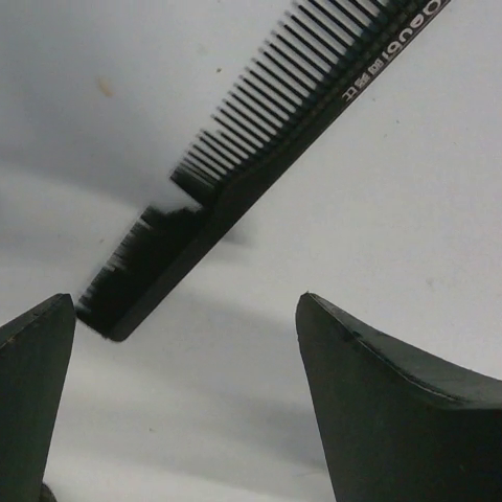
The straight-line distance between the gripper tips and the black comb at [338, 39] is 9.0 centimeters.
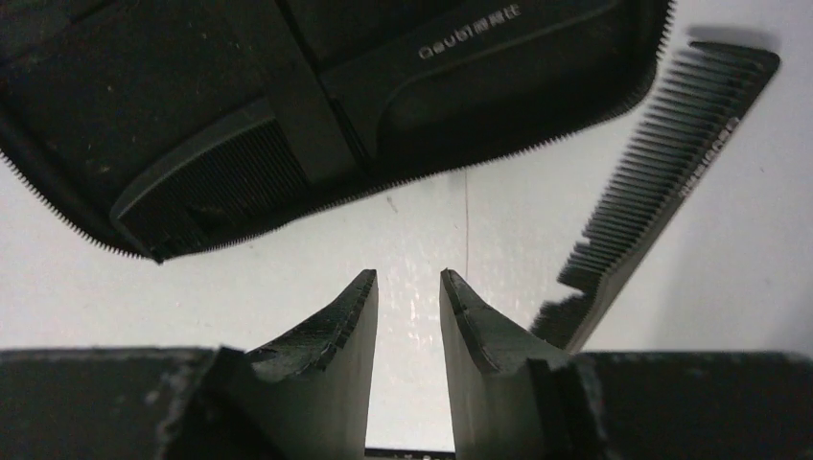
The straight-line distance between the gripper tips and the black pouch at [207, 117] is 9.1 centimeters.
